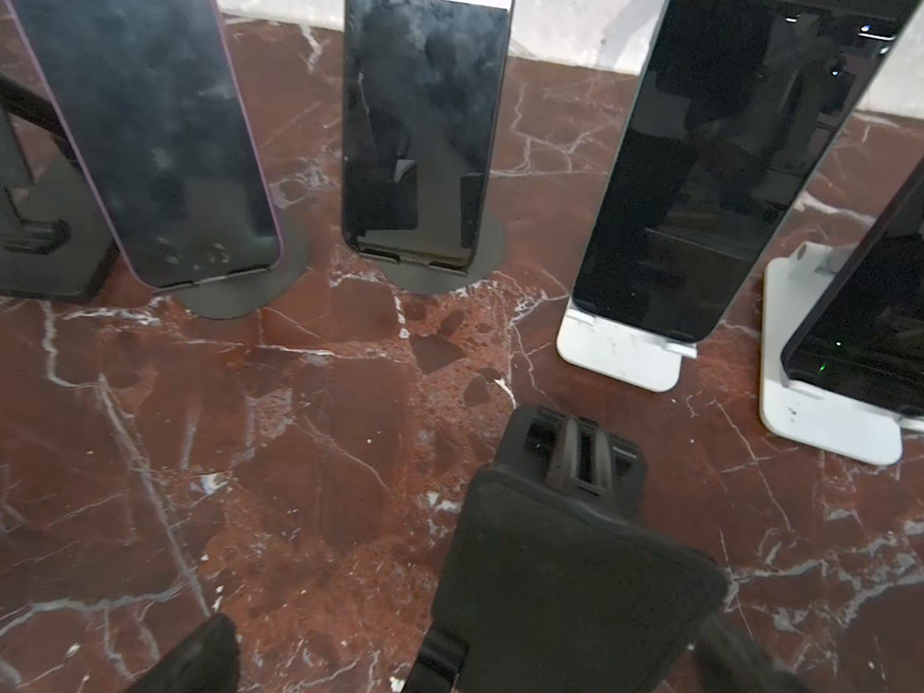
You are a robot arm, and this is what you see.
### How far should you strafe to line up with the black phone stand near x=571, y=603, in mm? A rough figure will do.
right: 28

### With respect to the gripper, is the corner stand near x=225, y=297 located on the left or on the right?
left

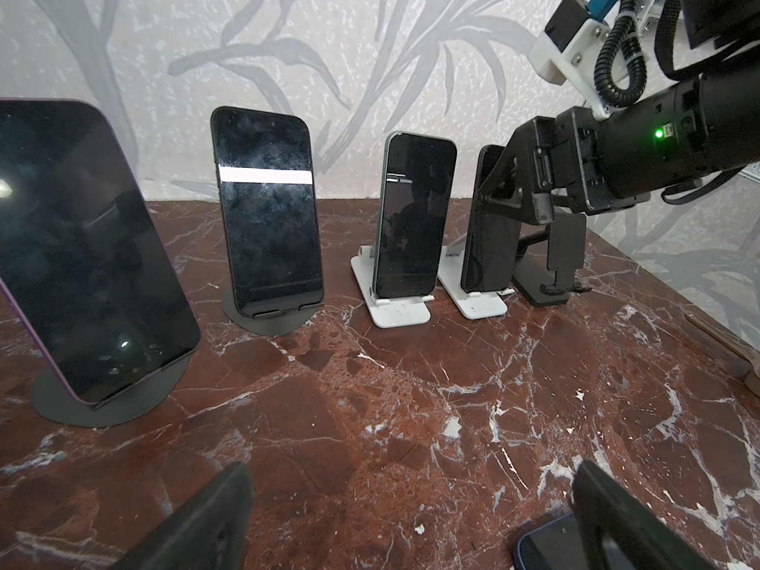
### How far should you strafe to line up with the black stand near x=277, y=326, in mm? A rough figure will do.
left: 125

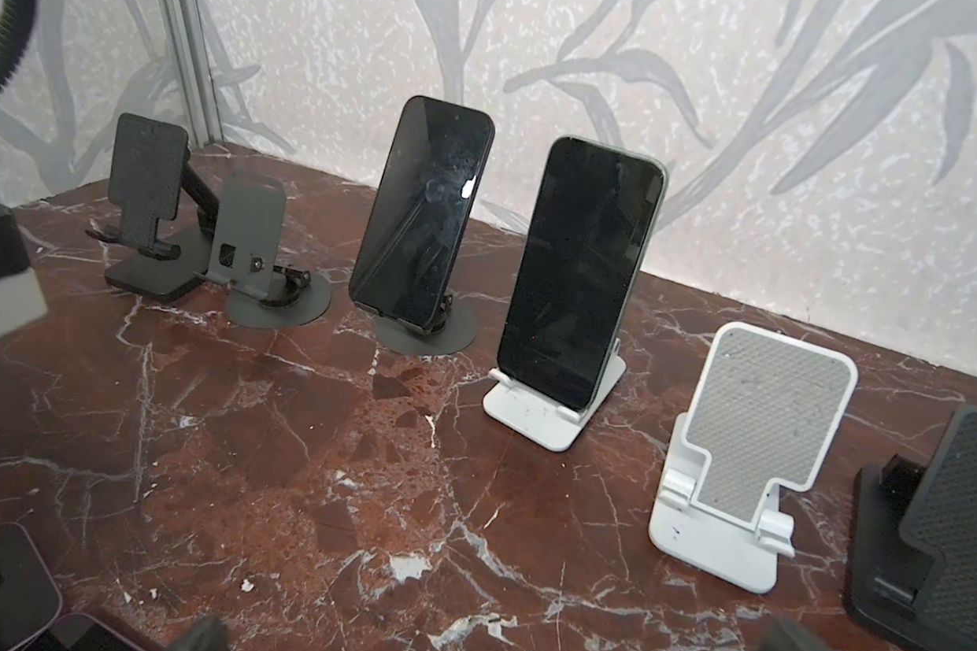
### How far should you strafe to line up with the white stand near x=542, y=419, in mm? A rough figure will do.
right: 31

